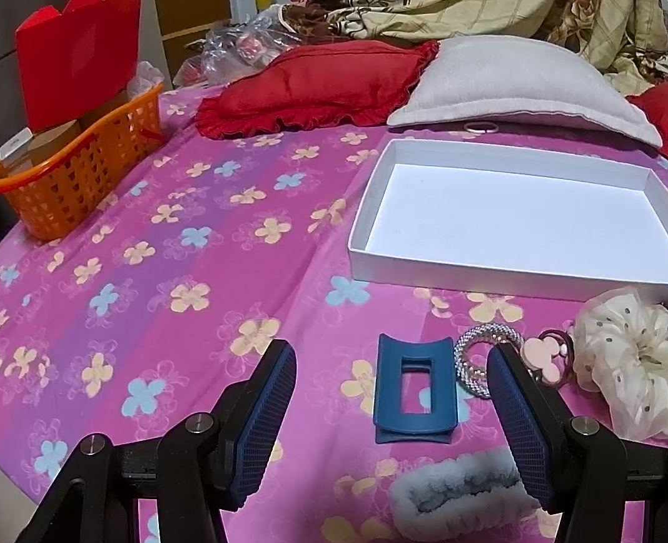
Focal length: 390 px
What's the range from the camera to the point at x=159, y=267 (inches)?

Approx. 14.5 inches.

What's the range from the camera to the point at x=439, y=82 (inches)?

Approx. 19.8 inches.

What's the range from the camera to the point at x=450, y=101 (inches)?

Approx. 19.4 inches.

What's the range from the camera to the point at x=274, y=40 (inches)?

Approx. 34.7 inches.

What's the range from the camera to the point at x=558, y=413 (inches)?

Approx. 2.9 inches.

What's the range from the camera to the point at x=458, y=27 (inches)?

Approx. 31.3 inches.

